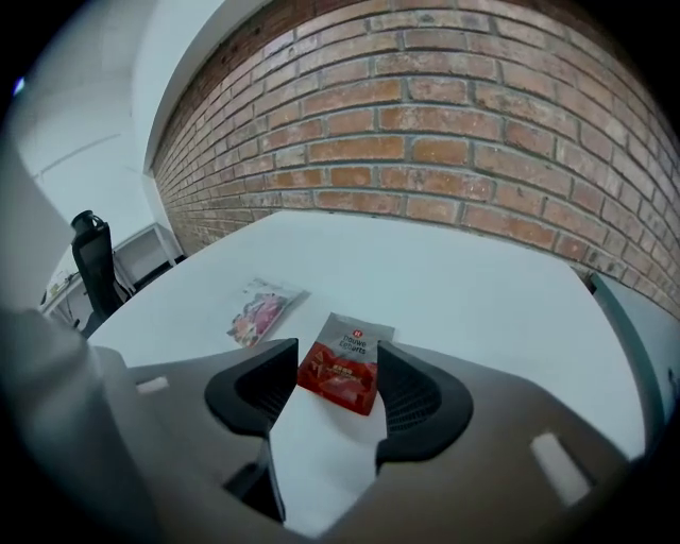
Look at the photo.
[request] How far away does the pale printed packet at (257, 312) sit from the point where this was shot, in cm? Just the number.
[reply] 14
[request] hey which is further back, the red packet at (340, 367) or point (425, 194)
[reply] point (425, 194)
